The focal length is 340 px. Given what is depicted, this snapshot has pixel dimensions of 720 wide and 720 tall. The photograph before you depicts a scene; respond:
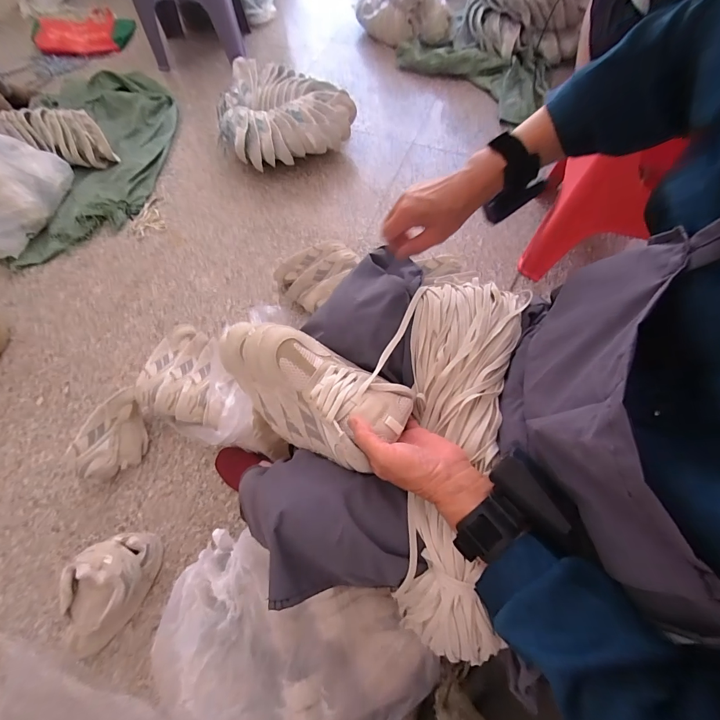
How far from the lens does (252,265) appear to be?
1.057 m

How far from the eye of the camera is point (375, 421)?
1.213 ft

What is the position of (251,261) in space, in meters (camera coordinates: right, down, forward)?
(-0.341, -0.308, 1.068)

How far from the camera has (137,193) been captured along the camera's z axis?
1183 millimetres

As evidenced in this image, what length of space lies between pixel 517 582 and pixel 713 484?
152mm

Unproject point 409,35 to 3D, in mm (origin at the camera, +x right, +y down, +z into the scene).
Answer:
(210, -1388, 1460)

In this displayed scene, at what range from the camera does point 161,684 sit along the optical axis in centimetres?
51.3

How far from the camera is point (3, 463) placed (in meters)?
0.819

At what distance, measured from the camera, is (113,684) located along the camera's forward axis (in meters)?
0.629

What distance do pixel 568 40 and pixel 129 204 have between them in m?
1.775

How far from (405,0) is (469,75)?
0.397 metres

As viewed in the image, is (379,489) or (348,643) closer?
(379,489)

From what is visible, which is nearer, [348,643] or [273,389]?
[273,389]

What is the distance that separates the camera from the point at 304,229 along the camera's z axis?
1.122 m

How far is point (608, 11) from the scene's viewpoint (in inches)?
39.53

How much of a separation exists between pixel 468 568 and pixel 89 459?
0.791 m

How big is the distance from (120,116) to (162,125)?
7.10 inches

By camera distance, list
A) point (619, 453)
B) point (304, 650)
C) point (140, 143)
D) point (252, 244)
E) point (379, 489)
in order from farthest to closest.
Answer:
point (140, 143)
point (252, 244)
point (304, 650)
point (379, 489)
point (619, 453)

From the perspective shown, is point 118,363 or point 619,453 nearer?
point 619,453

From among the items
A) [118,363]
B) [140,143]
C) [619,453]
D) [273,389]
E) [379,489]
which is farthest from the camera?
[140,143]

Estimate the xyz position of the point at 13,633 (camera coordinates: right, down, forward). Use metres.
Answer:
(-0.671, 0.529, 0.660)

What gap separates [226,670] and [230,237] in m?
1.093

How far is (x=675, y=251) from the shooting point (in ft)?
0.691
